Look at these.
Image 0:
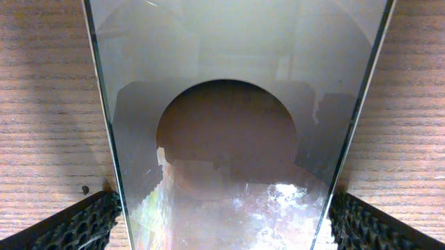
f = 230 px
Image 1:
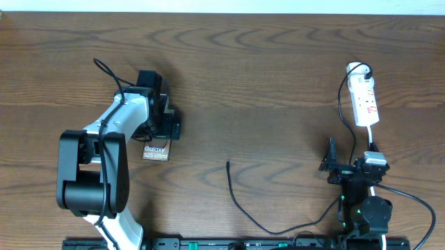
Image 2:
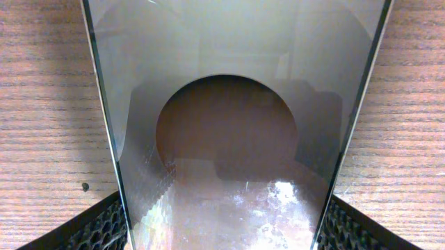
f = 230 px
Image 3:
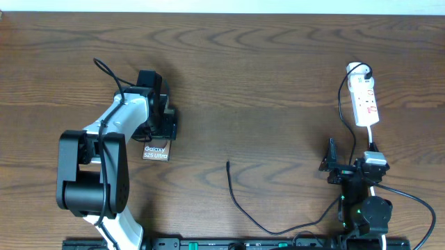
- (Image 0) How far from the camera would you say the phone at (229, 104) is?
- Approximately 2.9 inches.
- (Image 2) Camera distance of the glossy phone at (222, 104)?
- 2.6 inches.
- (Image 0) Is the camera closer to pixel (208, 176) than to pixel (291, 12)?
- no
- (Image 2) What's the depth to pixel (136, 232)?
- It's 3.6 inches away.
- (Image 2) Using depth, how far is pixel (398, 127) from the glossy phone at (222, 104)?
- roughly 2.5 inches
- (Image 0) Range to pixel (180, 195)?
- Its depth is about 3.5 inches.
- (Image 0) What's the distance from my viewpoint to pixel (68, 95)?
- Somewhere near 3.0 inches.
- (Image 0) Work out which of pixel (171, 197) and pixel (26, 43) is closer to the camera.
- Pixel (26, 43) sits closer.
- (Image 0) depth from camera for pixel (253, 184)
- Approximately 3.4 inches.
